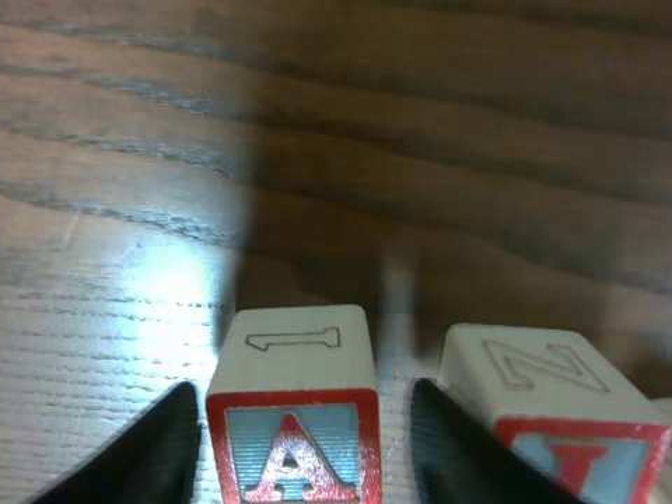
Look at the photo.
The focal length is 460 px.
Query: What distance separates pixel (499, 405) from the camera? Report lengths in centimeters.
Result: approx. 8.0 cm
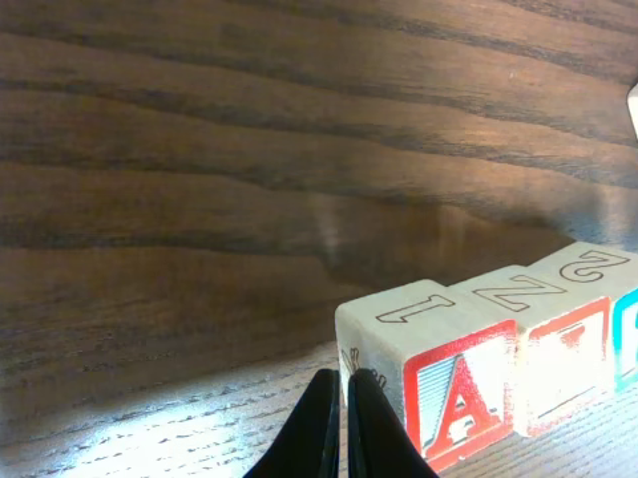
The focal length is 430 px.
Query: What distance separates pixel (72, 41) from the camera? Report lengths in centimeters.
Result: approx. 7.4 cm
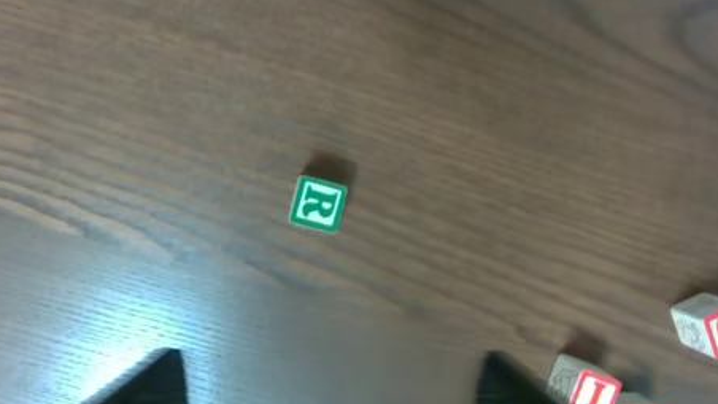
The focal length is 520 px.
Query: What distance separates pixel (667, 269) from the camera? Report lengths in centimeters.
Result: approx. 38.4 cm
